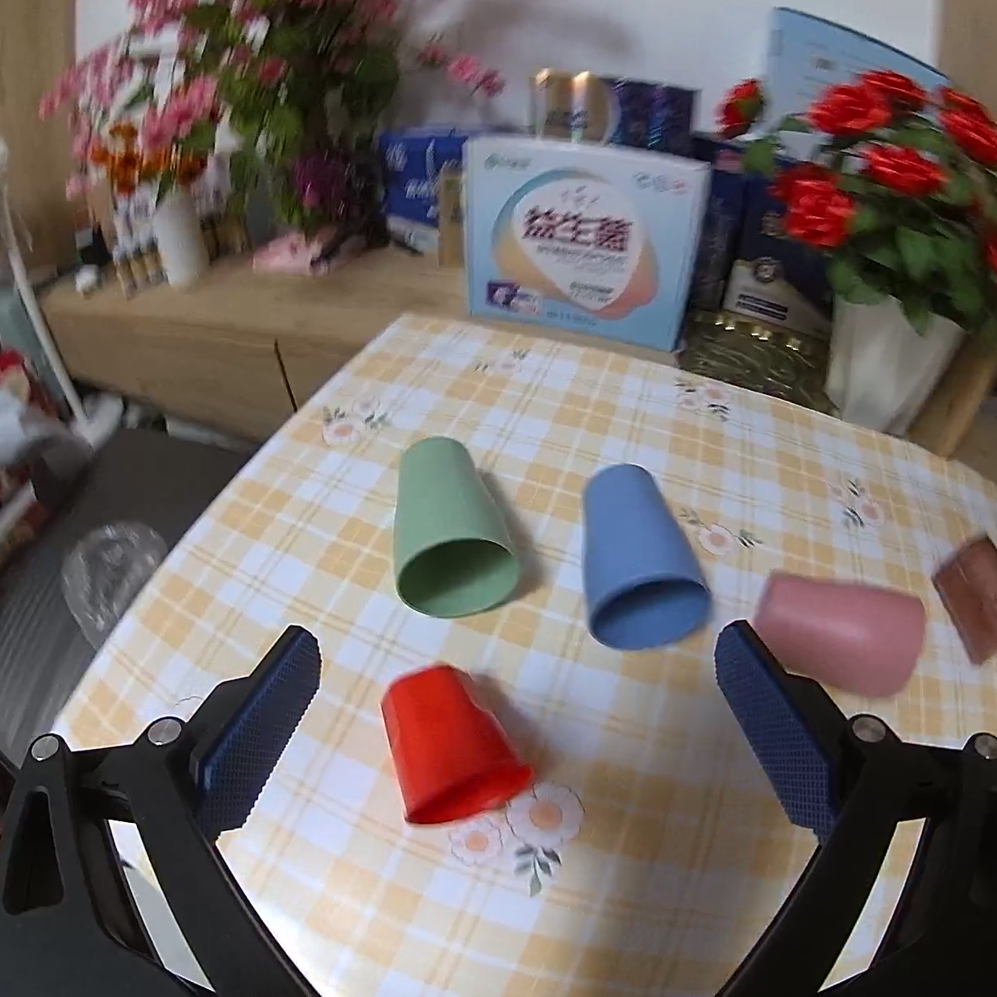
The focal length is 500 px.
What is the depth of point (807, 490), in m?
0.381
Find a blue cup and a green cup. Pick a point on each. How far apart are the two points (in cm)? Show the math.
Blue cup: pixel (672, 605), depth ≈ 28.5 cm
Green cup: pixel (458, 566), depth ≈ 30.7 cm
Difference across the image ≈ 13.3 cm
Depth difference = 30.7 − 28.5 = 2.2 cm
Straight-line distance = √(difference across the image² + depth difference²) = √(13.3² + 2.2²) = 13.5 cm
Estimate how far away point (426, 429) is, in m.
0.414
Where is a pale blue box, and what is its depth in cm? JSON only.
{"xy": [579, 238], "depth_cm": 51.0}
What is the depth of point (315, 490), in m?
0.361
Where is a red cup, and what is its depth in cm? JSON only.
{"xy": [458, 766], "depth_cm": 17.9}
